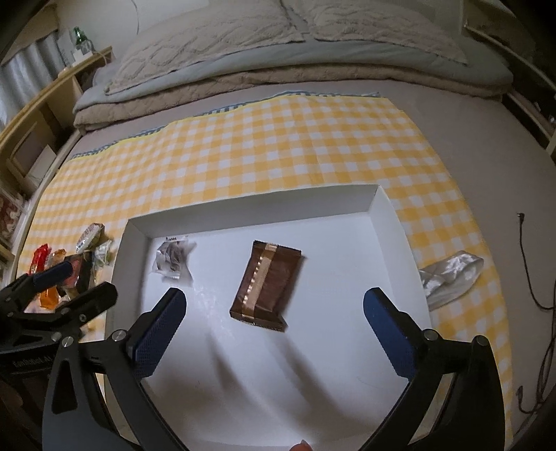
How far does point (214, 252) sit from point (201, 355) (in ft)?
0.394

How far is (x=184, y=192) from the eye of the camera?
12.17 inches

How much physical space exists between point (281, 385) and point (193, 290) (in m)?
0.140

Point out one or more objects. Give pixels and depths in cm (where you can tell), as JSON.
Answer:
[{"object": "thin dark cable", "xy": [528, 278]}, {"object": "silver crumpled wrapper", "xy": [450, 274], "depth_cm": 18.1}, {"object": "white tray", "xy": [389, 222], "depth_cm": 20.7}, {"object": "brown snack packet", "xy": [266, 284], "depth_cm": 21.1}]

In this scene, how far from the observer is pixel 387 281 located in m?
0.205

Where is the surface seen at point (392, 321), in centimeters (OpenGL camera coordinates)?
(5.2, -4.1, -7.7)

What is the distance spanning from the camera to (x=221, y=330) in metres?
0.200

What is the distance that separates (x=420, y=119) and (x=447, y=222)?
0.309 meters

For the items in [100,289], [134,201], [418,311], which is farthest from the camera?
[134,201]

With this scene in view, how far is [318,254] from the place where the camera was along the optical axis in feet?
0.760

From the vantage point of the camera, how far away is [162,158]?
1.178 ft

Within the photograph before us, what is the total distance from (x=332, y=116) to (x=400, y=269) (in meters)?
0.312

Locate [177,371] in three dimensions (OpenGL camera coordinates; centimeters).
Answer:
(-10.4, -15.5, -17.9)

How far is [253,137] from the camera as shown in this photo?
0.352 m

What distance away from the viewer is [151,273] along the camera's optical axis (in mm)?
238

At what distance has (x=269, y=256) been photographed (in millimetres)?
228

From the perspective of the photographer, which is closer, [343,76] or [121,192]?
[121,192]

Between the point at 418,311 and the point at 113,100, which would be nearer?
the point at 418,311
